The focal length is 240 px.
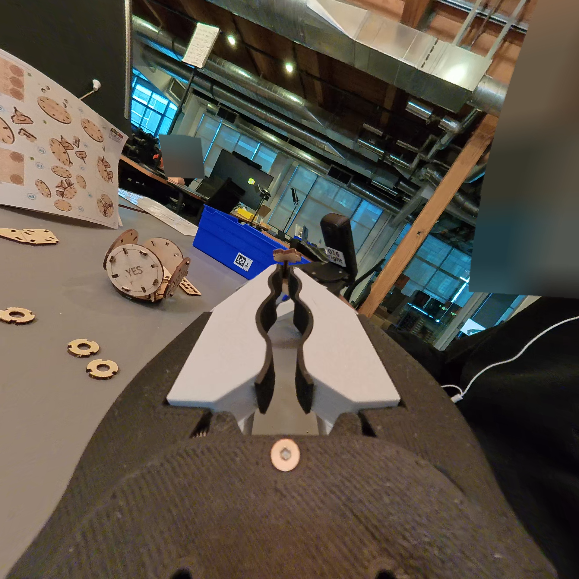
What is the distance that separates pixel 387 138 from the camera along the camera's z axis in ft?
13.576

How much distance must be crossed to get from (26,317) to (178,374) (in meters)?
0.181

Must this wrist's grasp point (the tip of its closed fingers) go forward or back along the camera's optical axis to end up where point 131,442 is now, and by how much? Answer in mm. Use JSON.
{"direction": "back", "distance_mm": 97}

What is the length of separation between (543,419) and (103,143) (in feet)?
2.113

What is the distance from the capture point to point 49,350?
160mm

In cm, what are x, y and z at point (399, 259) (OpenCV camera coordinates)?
(125.4, -34.7, 278.0)

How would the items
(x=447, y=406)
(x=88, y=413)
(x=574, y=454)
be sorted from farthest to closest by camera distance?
(x=574, y=454) > (x=88, y=413) > (x=447, y=406)

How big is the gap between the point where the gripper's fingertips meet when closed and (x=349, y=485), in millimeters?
119

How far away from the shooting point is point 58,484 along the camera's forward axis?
10.7cm

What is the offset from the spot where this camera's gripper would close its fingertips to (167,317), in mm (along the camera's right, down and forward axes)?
(-133, 45, 112)

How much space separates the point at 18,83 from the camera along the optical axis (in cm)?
28.4

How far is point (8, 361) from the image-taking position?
0.462ft

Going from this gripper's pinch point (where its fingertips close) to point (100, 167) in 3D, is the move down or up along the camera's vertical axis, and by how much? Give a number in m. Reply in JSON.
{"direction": "up", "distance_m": 0.179}

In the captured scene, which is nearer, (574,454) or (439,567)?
(439,567)

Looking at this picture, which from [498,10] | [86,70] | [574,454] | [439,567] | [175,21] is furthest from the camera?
[175,21]

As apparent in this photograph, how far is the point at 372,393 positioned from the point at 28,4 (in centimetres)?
57.5

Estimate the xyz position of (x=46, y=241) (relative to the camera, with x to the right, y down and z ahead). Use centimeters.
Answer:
(-26.8, -5.3, 26.8)

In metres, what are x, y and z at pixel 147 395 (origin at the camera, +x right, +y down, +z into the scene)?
(-0.038, 0.028, 0.065)

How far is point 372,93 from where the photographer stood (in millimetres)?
3559

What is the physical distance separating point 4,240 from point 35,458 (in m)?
0.241

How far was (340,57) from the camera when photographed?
8.044 ft

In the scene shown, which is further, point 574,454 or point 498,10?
point 498,10

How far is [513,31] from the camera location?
224.9 cm

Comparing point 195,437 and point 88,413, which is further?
point 88,413

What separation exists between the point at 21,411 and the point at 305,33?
3.463 meters

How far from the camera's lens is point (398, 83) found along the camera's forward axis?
7.734 ft

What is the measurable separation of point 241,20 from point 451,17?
2882 mm
